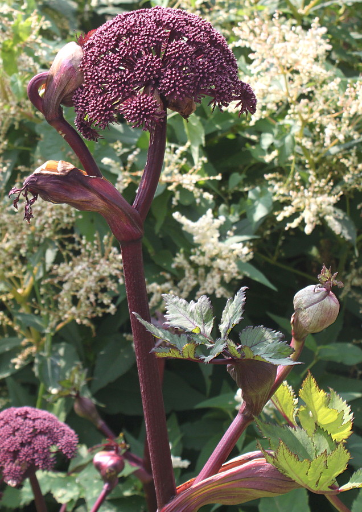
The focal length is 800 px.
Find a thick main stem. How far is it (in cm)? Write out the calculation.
Pixel: (148, 374)
Opposite edges: (130, 242), (166, 502)
Apparent size = √((166 − 130)² + (502 − 242)²) = 262 px
Real size ≈ 19.4 cm
Distance = focal length × real size ÷ apparent size = 800 × 19.4 ÷ 262 = 59.2 cm
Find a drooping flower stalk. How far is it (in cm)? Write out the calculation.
Pixel: (63, 127)
Opposite edges: (30, 80), (101, 177)
Apparent size = √((101 − 30)² + (177 − 80)²) = 120 px
Real size ≈ 8.7 cm
Distance = focal length × real size ÷ apparent size = 800 × 8.7 ÷ 120 = 58.0 cm
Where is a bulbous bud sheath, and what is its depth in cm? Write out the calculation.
Pixel: (62, 80)
Opposite edges: (48, 121), (75, 42)
Apparent size = √((75 − 48)² + (121 − 42)²) = 83 px
Real size ≈ 5.9 cm
Distance = focal length × real size ÷ apparent size = 800 × 5.9 ÷ 83 = 56.9 cm
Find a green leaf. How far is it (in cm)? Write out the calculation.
Pixel: (309, 468)
Opposite edges: (267, 461), (344, 470)
Apparent size = √((344 − 267)² + (470 − 461)²) = 78 px
Real size ≈ 5.2 cm
Distance = focal length × real size ÷ apparent size = 800 × 5.2 ÷ 78 = 53.3 cm
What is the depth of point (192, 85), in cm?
55.0
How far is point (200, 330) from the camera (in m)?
0.573
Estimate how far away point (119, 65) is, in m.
0.552
